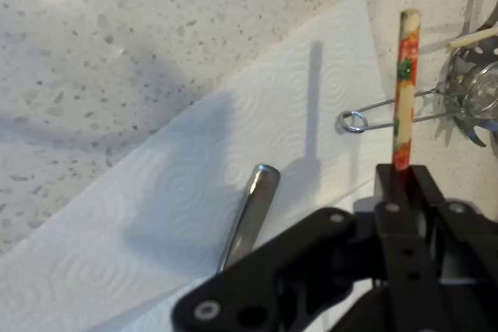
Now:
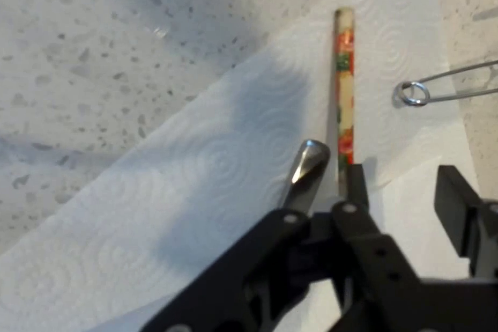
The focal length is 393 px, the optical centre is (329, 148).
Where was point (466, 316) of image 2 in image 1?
on the gripper
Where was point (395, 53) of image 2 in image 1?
[336, 87]
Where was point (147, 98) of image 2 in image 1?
[114, 133]
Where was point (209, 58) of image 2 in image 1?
[170, 97]
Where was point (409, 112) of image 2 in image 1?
[350, 138]
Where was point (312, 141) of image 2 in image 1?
[264, 166]
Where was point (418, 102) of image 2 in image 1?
[358, 129]
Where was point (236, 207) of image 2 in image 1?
[194, 226]
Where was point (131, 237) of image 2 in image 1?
[97, 257]
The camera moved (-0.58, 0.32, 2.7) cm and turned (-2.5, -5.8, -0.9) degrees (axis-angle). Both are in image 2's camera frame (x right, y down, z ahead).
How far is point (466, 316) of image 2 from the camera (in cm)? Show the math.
In image 1: it moves with the camera, so can't triangulate
Depth ≈ 8.5 cm
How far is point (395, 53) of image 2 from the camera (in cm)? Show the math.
In image 1: (336, 87)
Lens distortion: small
With the camera's turn undone = (336, 87) rotated by (2.5, 5.8, 0.9) degrees = (377, 69)
Disparity in x = 377 − 395 = -18 px
Pixels from centre = 377 − 329 = 48 px
Depth = (focal length × move right − pixels from centre × move ahead) / disparity = (393 × (-0.58) − 48 × 2.7) / (-18) = (-227.94 − 129.6) / (-18) = -357.54 / (-18) = 19.9 cm
